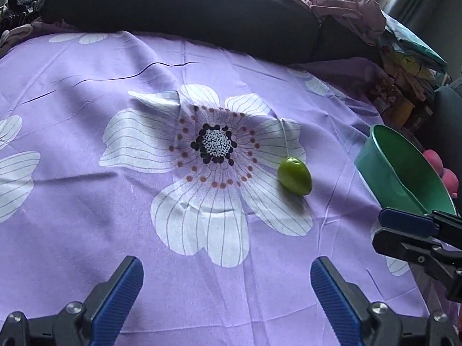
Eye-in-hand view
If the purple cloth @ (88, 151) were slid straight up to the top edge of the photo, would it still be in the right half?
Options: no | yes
no
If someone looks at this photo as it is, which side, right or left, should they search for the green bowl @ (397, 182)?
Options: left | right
right
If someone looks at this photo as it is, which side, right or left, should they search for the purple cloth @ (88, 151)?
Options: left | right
left
